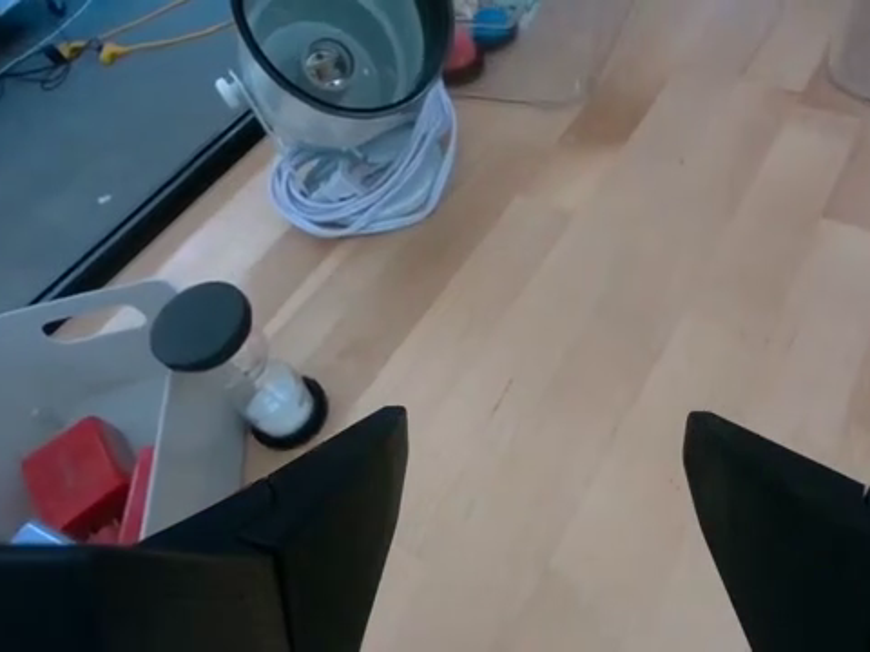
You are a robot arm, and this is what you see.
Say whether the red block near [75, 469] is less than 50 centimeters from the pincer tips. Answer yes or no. yes
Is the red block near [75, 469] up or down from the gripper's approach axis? down
